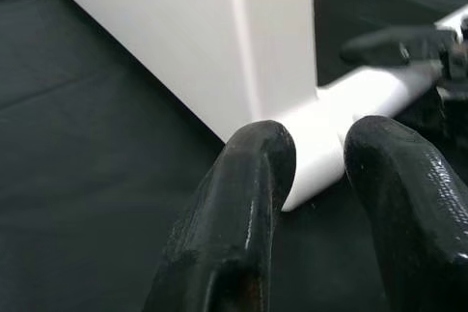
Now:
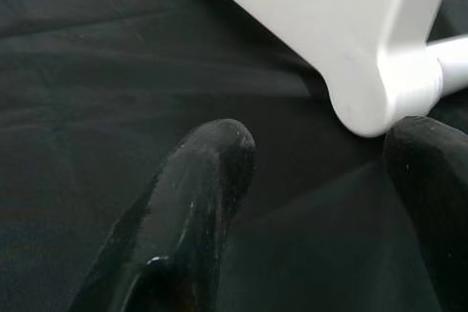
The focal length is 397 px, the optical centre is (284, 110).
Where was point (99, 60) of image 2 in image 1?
[18, 143]
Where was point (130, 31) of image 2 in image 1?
[53, 105]
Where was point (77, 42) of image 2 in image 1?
out of view
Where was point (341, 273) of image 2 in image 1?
out of view
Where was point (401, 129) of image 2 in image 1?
on the gripper
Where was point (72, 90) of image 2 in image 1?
out of view
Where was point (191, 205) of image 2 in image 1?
on the gripper
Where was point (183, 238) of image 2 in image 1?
on the gripper
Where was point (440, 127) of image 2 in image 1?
on the gripper
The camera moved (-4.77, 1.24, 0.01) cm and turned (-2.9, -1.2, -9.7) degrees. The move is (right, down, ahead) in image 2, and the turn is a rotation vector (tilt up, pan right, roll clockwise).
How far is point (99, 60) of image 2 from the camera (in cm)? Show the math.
Match in image 1: (18, 143)
Lens distortion: small
With the camera's turn undone = (18, 143) rotated by (2.9, 1.2, 9.7) degrees = (30, 79)
Disparity in x = 30 - 99 = -69 px
Pixels from centre = 30 - 284 = -254 px
Depth = (focal length × move right - pixels from centre × move ahead) / disparity = (397 × (-4.77) - (-254) × 0.01) / (-69) = (-1893.69 - (-2.54)) / (-69) = -1891.15 / (-69) = 27.4 cm
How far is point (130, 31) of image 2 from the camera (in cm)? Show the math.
Match in image 1: (53, 105)
Lens distortion: small
With the camera's turn undone = (53, 105) rotated by (2.9, 1.2, 9.7) degrees = (69, 47)
Disparity in x = 69 - 130 = -61 px
Pixels from centre = 69 - 284 = -215 px
Depth = (focal length × move right - pixels from centre × move ahead) / disparity = (397 × (-4.77) - (-215) × 0.01) / (-61) = (-1893.69 - (-2.15)) / (-61) = -1891.54 / (-61) = 31.0 cm
